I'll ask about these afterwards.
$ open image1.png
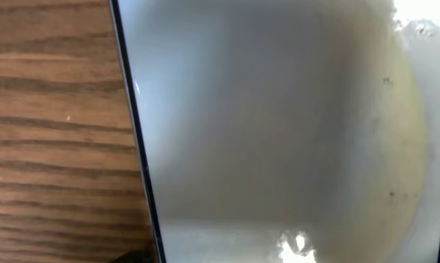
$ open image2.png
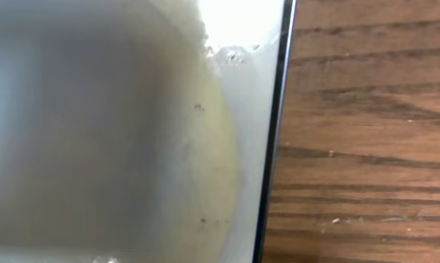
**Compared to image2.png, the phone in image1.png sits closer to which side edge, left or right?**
Right

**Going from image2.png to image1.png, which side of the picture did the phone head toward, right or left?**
Right

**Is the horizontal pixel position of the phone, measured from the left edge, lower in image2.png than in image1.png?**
Yes

